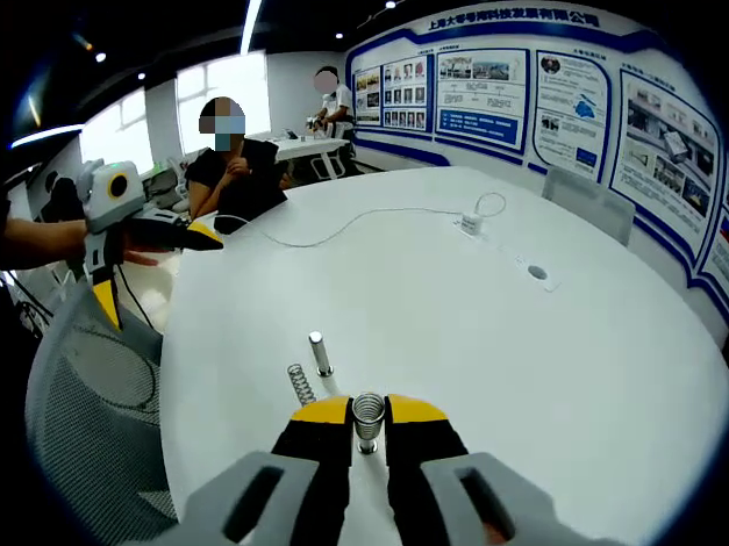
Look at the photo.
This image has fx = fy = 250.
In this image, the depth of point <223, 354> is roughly 25.0 cm.
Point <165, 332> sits 27.2 cm from the camera.
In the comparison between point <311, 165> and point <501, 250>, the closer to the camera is point <501, 250>.
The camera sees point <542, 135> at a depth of 139.3 cm.
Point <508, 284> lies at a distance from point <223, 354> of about 41.6 cm.
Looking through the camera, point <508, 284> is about 33.9 cm away.
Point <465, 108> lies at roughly 197.2 cm from the camera.
